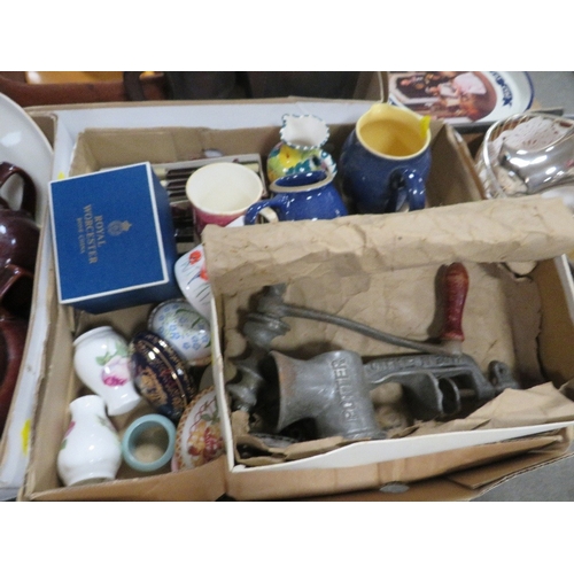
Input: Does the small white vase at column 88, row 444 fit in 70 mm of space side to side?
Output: Yep.
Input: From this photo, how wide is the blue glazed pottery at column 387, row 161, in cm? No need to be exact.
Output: The blue glazed pottery at column 387, row 161: about 11 cm.
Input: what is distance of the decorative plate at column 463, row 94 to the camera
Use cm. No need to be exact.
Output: 91 cm from the camera.
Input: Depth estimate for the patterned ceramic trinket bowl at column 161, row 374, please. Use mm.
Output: Approximately 624 mm.
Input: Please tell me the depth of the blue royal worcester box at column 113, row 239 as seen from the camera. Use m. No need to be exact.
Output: I'd estimate 0.63 m.
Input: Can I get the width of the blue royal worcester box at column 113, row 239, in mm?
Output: Close to 115 mm.
